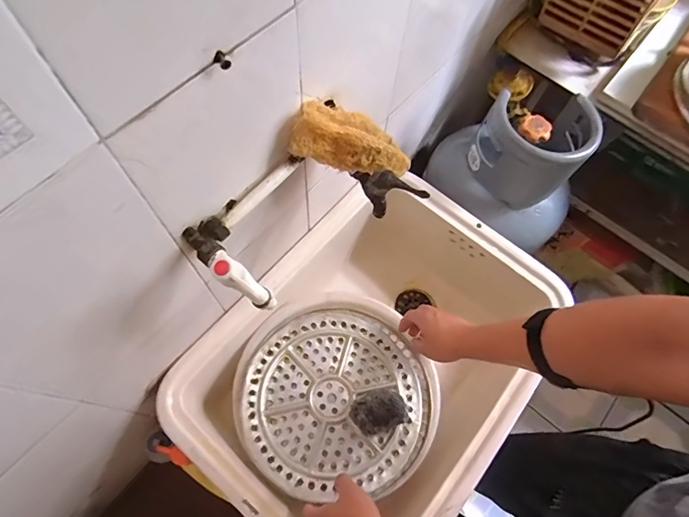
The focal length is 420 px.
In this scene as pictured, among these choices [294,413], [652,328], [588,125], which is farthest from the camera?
[588,125]

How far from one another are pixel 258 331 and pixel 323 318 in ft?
0.38

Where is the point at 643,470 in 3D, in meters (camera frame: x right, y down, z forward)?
(0.328, 0.232, 0.464)

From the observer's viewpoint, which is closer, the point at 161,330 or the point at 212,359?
the point at 161,330

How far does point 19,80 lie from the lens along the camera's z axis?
237 millimetres

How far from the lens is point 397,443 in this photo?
2.180ft

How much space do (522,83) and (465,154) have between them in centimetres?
17.1

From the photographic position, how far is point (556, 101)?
1.12 meters

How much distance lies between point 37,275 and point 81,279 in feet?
0.17

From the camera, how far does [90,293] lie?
421 mm

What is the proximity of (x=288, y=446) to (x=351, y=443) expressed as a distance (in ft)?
0.31

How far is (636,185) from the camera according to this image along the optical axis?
1112 millimetres

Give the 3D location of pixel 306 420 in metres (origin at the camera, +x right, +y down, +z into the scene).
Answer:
(-0.060, 0.254, 0.666)

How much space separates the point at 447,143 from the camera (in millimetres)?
922

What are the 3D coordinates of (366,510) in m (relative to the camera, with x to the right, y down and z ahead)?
(0.026, 0.303, 0.510)

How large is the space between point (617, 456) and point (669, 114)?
0.64 metres

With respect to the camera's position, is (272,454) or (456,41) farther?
(456,41)

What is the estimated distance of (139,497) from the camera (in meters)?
0.83

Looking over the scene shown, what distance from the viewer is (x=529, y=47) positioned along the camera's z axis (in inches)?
36.14

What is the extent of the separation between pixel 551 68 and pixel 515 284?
18.79 inches

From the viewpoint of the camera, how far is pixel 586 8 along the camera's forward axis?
30.80 inches

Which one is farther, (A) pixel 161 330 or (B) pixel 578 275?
(B) pixel 578 275

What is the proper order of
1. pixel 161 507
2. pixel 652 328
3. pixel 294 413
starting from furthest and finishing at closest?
pixel 161 507
pixel 294 413
pixel 652 328
